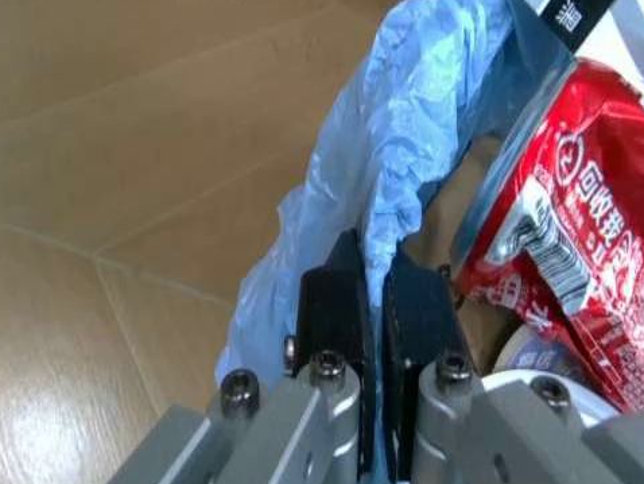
The distance between the lens and the light-blue bag located at 402,134 is 9.6 cm.
Relative to the camera, the surface at 7,250 sits at a depth of 40.7 cm.
The segment joining the light-blue bag located at 402,134 and the red snack wrapper located at 629,295 has a length of 6.3 cm.
The red snack wrapper located at 629,295 is at a depth of 10.3 cm.
The z-distance from the camera to the surface at 418,101 is 10.0 cm.
distance from the surface at 175,313 to the surface at 361,216 is roughly 36.7 cm
The camera sees the surface at 175,313 at a depth of 43.4 cm.
The surface at 355,228 lies at roughly 11.3 cm from the camera.
